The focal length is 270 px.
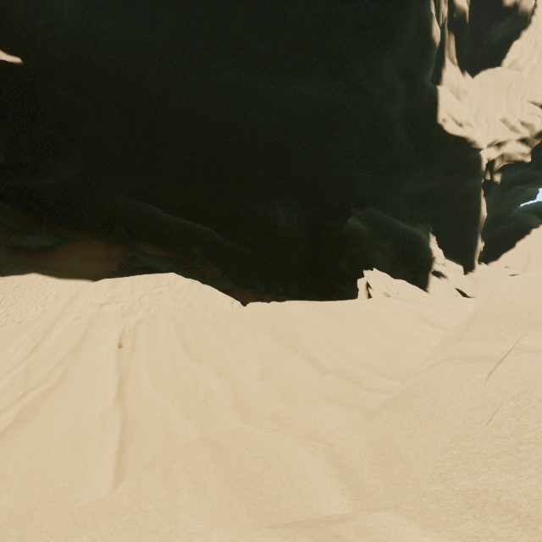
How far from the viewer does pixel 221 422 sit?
4.74m

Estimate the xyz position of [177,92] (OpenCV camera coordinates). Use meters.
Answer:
(-6.92, -13.18, 20.03)

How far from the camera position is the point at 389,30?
22.1 meters

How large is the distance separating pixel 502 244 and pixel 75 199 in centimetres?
6180

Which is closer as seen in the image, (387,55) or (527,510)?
(527,510)

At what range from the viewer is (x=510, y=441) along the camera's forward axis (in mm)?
1970

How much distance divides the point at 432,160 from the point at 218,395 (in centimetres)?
3831

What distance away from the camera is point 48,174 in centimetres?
2069

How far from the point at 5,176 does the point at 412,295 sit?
27.2 m

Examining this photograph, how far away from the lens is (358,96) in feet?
81.5

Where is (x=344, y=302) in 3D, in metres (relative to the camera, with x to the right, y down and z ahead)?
(2.34, 1.02, 8.67)

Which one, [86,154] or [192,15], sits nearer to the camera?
[192,15]

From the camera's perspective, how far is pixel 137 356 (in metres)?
7.77

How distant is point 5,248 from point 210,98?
20.1 metres

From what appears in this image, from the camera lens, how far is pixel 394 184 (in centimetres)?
3372

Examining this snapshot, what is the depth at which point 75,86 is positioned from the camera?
18234 mm

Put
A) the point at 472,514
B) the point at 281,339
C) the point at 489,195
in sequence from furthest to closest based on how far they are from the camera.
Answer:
the point at 489,195 > the point at 281,339 > the point at 472,514

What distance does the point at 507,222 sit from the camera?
1991 inches

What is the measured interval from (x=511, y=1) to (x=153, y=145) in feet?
179

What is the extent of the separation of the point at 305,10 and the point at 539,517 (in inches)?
1090

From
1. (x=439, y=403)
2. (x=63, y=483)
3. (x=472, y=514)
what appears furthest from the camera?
(x=63, y=483)

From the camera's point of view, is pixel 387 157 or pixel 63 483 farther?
pixel 387 157

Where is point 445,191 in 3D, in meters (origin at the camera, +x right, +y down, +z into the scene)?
(24.36, -11.08, 37.94)
